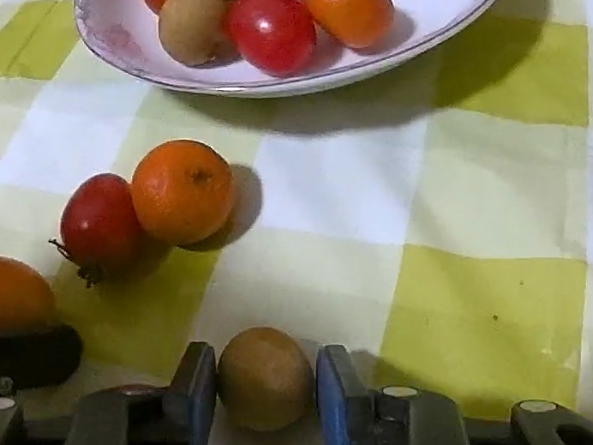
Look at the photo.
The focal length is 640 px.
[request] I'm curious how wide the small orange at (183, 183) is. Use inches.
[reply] 1.3 in
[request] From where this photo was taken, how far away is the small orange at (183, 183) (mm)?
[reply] 194 mm
